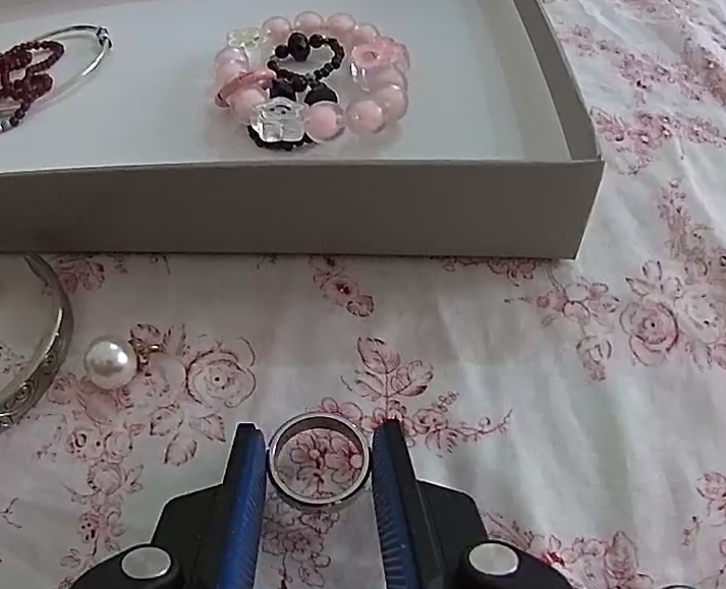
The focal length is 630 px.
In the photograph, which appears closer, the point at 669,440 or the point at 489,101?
the point at 669,440

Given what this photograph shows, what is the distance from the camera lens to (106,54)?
250 millimetres

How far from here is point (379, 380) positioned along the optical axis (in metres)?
0.147

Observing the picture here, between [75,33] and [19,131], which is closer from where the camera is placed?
[19,131]

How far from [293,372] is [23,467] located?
0.071 meters

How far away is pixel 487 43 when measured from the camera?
9.63 inches

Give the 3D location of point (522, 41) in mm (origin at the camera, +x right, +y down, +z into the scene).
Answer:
(62, -95, 219)

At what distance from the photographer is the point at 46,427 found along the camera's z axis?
0.139 metres

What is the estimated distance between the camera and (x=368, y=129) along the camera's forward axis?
0.628 feet

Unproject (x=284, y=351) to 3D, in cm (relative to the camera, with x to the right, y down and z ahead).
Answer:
(-1.9, 1.4, 15.3)

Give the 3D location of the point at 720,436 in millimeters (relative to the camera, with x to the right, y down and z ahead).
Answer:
(88, 35, 134)

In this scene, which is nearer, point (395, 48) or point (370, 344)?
point (370, 344)

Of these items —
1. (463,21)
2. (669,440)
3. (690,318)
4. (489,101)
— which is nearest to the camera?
(669,440)

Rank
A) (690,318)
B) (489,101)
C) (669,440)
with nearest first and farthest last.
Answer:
(669,440)
(690,318)
(489,101)

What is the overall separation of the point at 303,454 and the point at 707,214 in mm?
147

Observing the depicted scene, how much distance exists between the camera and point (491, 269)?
169mm

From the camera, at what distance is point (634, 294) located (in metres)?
0.162

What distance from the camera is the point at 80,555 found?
0.118 metres

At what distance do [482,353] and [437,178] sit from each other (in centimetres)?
4.4

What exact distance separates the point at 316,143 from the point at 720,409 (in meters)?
0.144

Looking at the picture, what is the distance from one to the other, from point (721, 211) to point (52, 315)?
0.209 metres

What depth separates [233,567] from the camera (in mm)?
79

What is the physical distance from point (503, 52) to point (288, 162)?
0.445 feet
